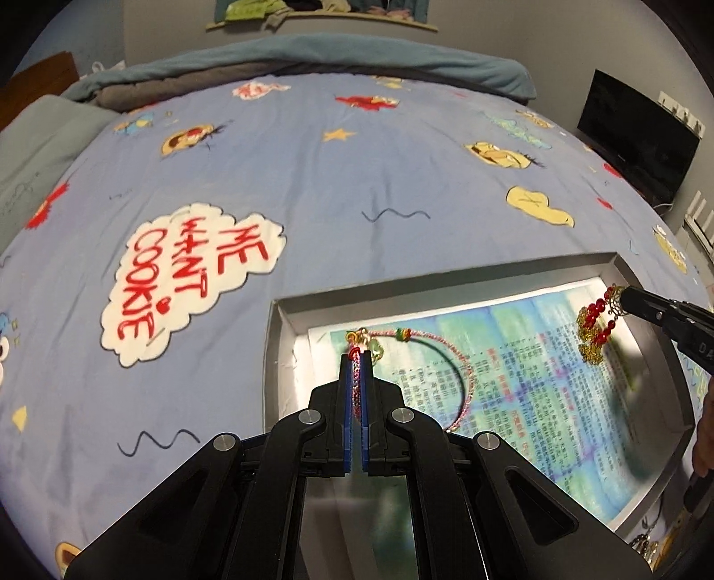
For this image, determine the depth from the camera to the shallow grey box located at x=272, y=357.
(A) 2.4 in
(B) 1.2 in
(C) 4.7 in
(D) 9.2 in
C
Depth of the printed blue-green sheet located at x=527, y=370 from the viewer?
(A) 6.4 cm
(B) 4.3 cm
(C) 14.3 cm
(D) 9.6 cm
C
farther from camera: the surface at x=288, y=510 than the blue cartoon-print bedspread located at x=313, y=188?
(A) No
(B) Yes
A
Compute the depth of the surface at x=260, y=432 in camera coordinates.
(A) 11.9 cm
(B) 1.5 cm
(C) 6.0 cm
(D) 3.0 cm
A
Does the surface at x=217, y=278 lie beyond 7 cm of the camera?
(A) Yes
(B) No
A
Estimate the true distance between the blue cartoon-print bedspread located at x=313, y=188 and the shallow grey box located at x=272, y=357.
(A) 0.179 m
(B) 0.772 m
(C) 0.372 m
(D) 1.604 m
A
